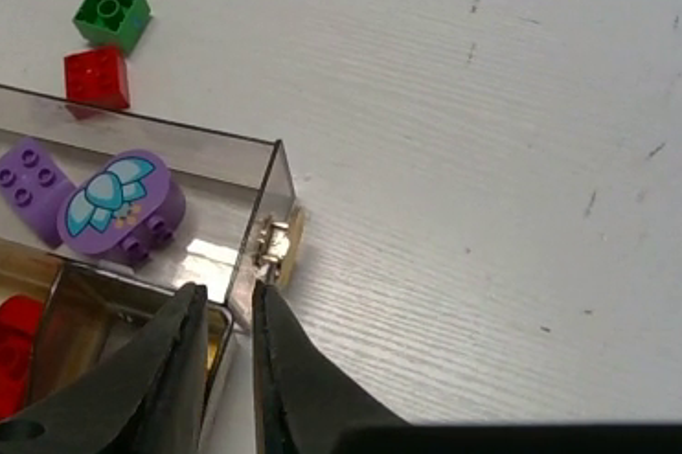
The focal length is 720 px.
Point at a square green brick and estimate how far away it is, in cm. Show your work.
Position in the image: (114, 10)
Edges: (86, 2), (143, 30)
Span in the image = sqrt((143 - 86)**2 + (30 - 2)**2) = 64 px
True span ~ 3.9 cm
Distance from the camera = focal length * true span / span in the image = 720 * 3.9 / 64 = 43.9 cm
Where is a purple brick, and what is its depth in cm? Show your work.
Position in the image: (28, 179)
Edges: (15, 212), (63, 172)
Span in the image = sqrt((63 - 15)**2 + (212 - 172)**2) = 62 px
True span ~ 3.3 cm
Distance from the camera = focal length * true span / span in the image = 720 * 3.3 / 62 = 38.3 cm
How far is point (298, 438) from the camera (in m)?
0.074
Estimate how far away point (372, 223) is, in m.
0.371
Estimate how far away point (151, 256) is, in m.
0.381
